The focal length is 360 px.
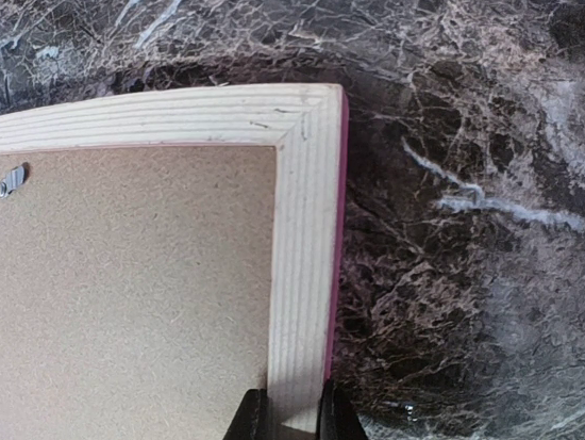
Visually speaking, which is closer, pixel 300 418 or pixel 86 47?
pixel 300 418

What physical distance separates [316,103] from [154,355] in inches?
3.43

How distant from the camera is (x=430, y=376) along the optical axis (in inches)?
3.79

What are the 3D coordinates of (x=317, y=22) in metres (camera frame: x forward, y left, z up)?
(0.094, -0.007, 0.056)

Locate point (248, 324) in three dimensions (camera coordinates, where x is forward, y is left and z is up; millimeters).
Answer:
(96, 12, -28)

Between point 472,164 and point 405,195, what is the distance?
2.1 centimetres

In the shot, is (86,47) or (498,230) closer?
(498,230)

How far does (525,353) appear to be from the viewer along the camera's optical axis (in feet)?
0.292

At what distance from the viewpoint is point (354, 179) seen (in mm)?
97

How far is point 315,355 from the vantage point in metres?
0.085

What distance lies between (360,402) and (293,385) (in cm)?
2.9

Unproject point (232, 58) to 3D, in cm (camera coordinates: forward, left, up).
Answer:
(10.1, 1.8, 4.8)

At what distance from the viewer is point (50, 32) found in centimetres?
11.7

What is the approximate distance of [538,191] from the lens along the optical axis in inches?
3.34

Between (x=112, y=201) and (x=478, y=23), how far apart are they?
120mm

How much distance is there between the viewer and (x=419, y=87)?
0.090 meters

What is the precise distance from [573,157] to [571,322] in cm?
4.9

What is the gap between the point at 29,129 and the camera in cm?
9.9

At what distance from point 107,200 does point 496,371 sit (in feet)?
0.423

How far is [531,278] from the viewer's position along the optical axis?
87 millimetres
